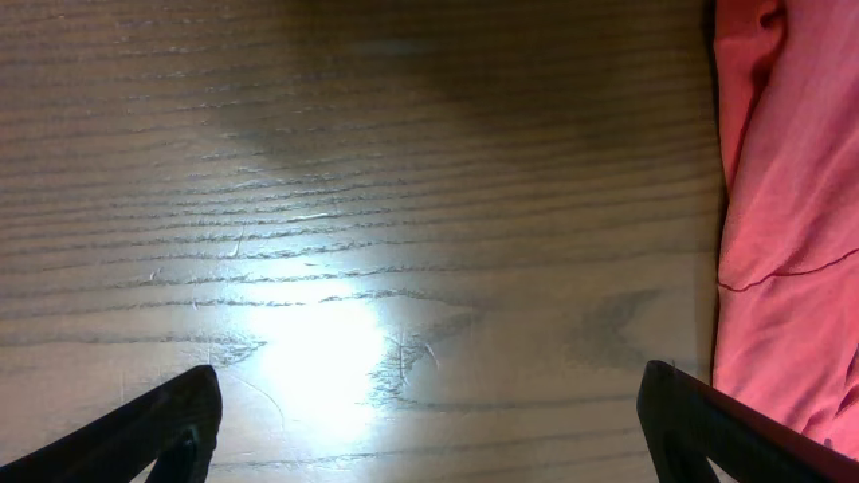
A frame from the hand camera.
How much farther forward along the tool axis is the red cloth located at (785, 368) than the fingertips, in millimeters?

82 mm along the approach axis.

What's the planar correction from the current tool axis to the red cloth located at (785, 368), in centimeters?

Shift 16.2 cm right and 6.3 cm down.

